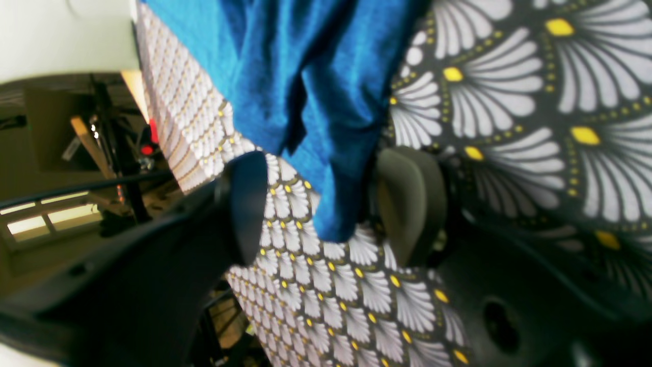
Question: Compute the depth of the spot at (x=527, y=165) in camera coordinates. Tell me briefly.
Answer: The spot at (x=527, y=165) is at a depth of 8.4 cm.

Question: How far away from the viewer does the spot at (x=472, y=68) sit? Use a full sentence.
Answer: The range from the camera to the spot at (x=472, y=68) is 9.0 cm.

Question: Taking depth into account, what's the distance between the spot at (x=539, y=29) and the spot at (x=14, y=50)? Use a full sentence.
Answer: Taking depth into account, the spot at (x=539, y=29) and the spot at (x=14, y=50) are 79.9 cm apart.

Question: Who is nearer to the camera, the spot at (x=14, y=50) or the spot at (x=559, y=93)? Use a full sentence.
Answer: Of the spot at (x=14, y=50) and the spot at (x=559, y=93), the shallower in depth is the spot at (x=559, y=93).

Question: How far from the camera would you say the spot at (x=78, y=241) is? Use a full sentence.
Answer: The distance between the lens and the spot at (x=78, y=241) is 340.6 cm.

